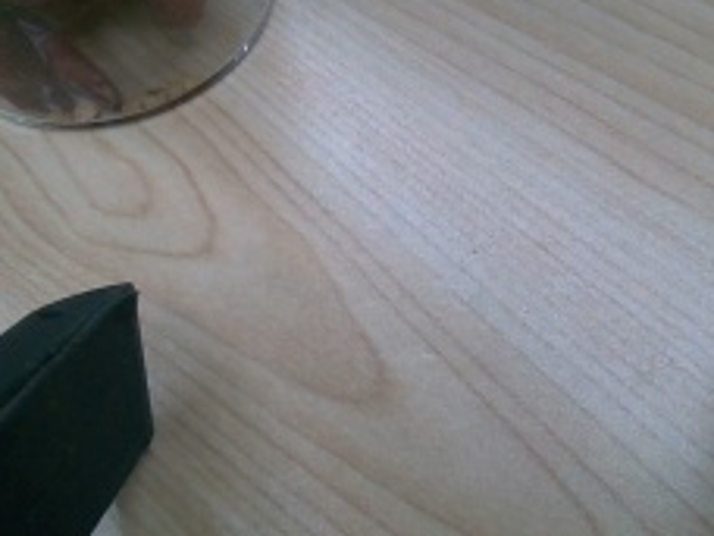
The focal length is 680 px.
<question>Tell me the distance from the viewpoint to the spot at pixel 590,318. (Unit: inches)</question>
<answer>4 inches</answer>
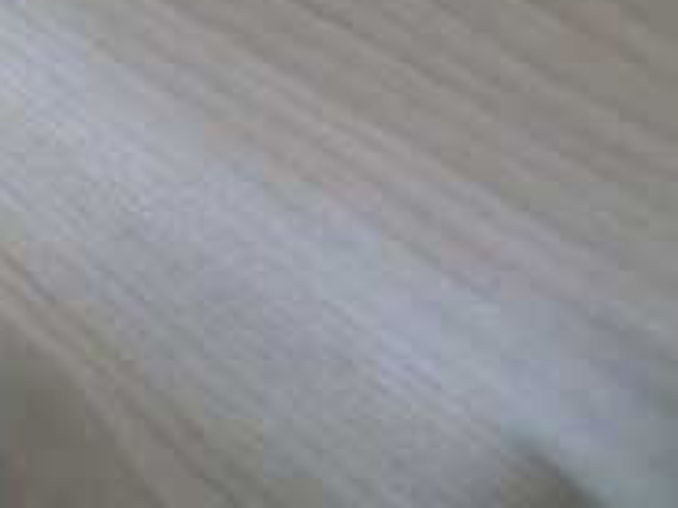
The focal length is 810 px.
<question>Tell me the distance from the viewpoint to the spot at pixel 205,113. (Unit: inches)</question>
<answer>5 inches</answer>
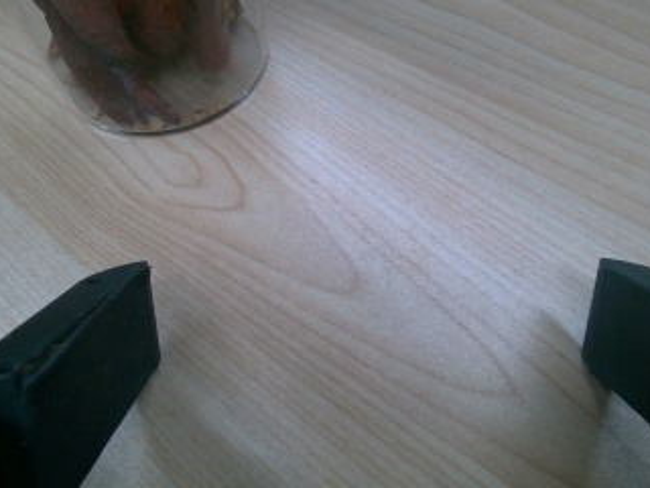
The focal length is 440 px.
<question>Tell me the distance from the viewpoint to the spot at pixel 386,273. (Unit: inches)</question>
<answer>4 inches</answer>
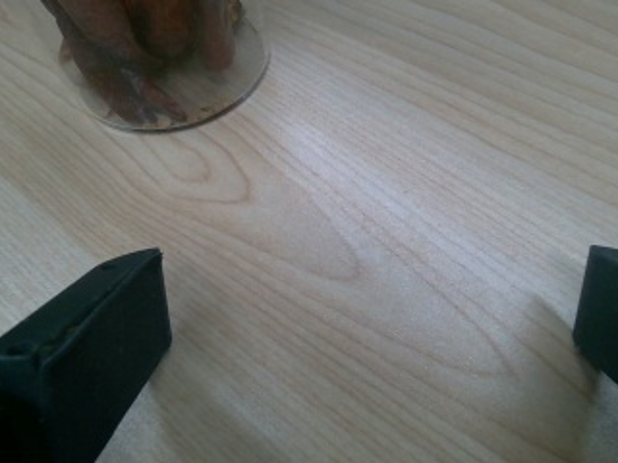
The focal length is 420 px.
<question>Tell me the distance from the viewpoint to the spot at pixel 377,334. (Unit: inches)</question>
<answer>4 inches</answer>
